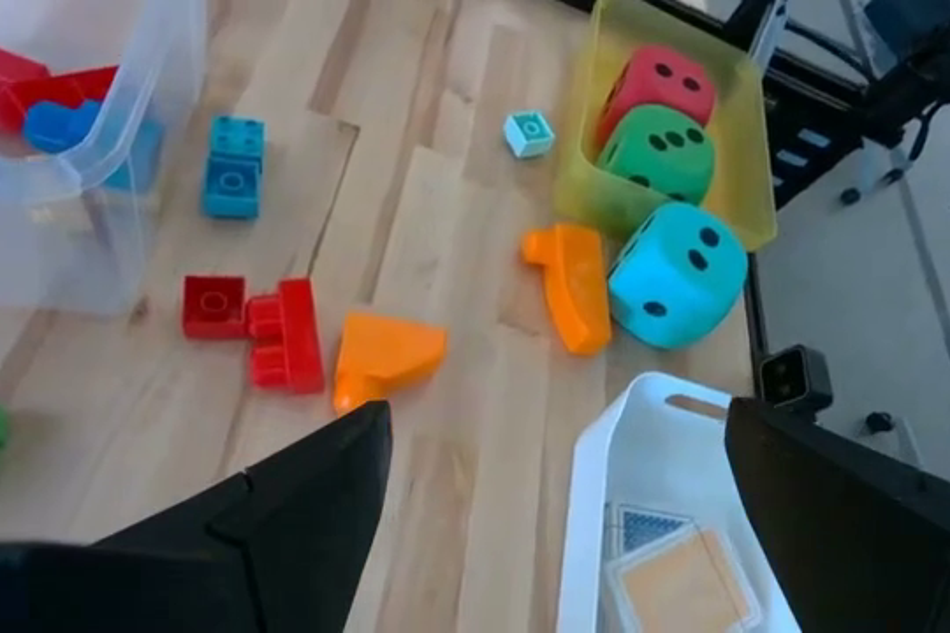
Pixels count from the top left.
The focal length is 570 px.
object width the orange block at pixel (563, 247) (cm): 4.6
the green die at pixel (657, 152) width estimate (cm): 8.4
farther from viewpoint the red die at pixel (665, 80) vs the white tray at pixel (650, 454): red die
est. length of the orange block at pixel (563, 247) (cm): 10.0
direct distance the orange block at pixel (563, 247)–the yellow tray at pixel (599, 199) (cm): 5.7
